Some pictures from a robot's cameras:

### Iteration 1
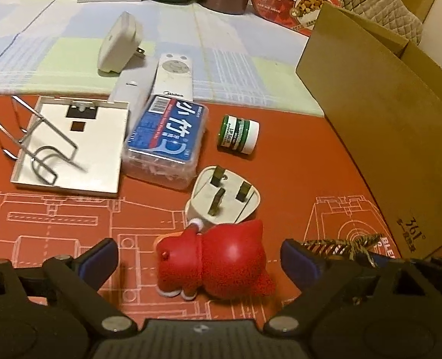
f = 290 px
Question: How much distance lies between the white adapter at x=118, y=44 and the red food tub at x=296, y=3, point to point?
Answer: 0.465 m.

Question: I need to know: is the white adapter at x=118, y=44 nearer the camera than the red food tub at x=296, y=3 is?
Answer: Yes.

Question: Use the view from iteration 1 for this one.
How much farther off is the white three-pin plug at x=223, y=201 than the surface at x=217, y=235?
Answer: 0.042 m.

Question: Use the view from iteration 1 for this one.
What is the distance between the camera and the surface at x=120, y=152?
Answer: 0.216 m.


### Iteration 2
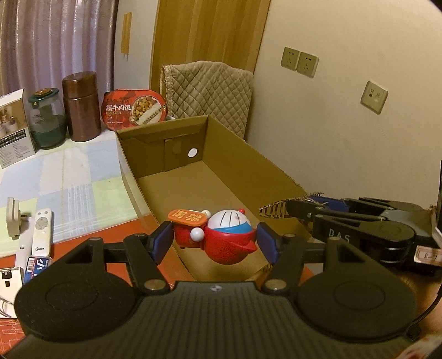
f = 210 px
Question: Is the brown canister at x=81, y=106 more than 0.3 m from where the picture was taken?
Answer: Yes.

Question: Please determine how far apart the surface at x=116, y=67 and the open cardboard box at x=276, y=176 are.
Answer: 1.262 m.

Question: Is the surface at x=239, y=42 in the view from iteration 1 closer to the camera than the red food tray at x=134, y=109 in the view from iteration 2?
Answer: Yes.

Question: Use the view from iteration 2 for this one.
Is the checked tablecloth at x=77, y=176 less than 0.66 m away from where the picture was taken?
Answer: Yes.

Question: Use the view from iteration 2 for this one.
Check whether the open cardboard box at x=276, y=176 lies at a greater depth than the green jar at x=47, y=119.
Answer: No.

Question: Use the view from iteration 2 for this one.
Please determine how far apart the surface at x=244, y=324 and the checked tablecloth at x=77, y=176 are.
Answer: 0.501 m.

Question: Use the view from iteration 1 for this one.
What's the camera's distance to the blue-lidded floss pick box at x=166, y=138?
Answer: 0.214 m.

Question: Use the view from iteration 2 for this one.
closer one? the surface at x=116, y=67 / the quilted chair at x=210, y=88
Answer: The quilted chair at x=210, y=88.

